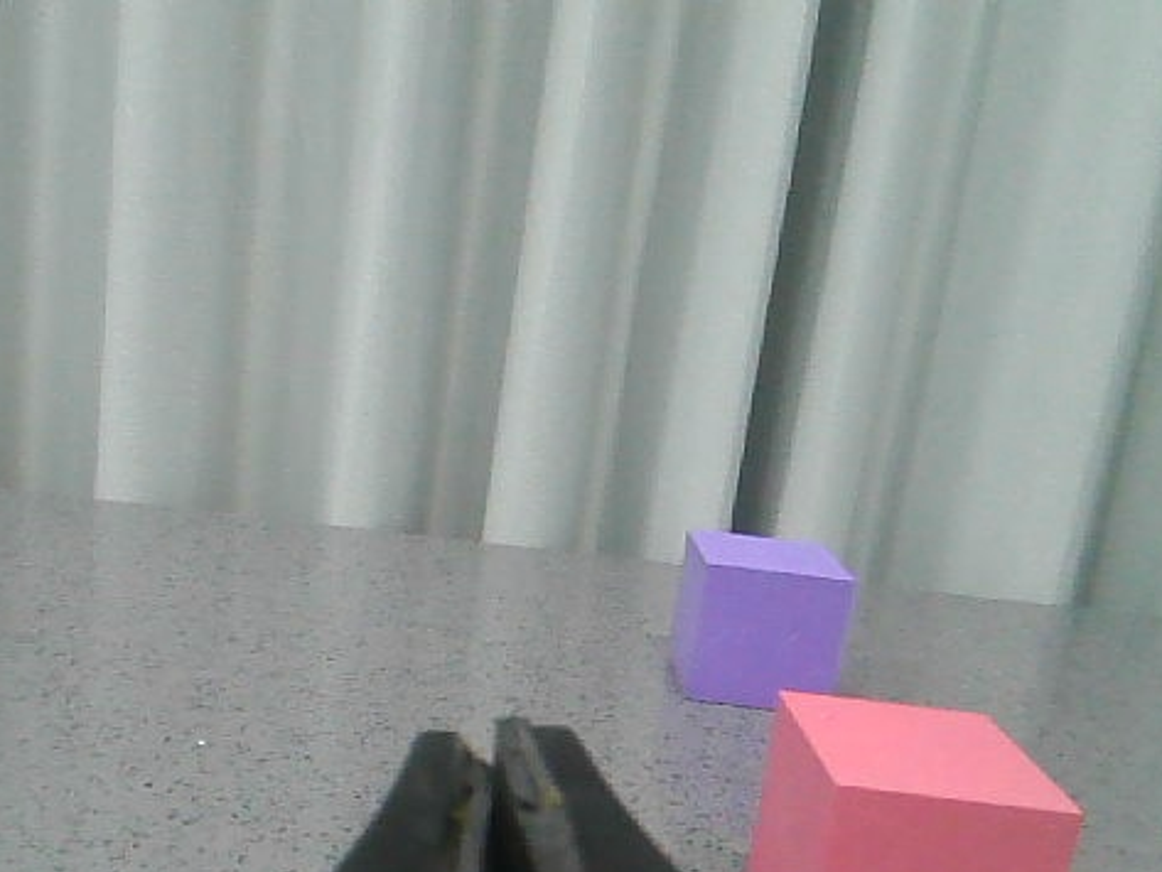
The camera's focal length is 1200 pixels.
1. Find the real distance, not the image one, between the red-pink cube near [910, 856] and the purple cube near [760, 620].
around 20.3 centimetres
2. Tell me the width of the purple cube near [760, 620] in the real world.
around 6.9 centimetres
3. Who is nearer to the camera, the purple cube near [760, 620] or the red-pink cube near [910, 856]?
the red-pink cube
